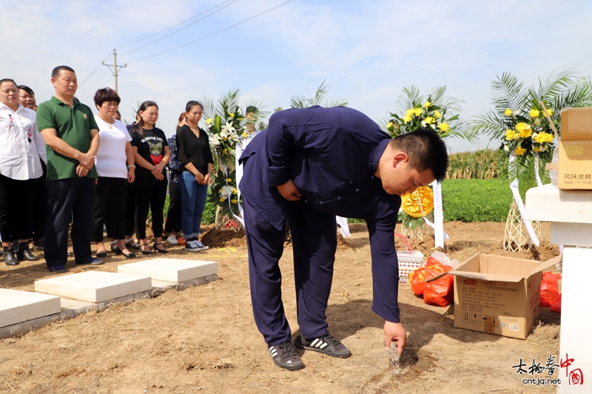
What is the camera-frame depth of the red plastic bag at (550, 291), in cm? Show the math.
Opposite edges: (552, 272), (549, 307)
Real size parallel to the image plane: about 30.2 cm
Apparent size = sqrt((552 - 549)^2 + (307 - 272)^2) = 35 px
Focal length: about 490 px
Distance from the camera = focal length * real size / apparent size = 490 * 30.2 / 35 = 422.8 cm
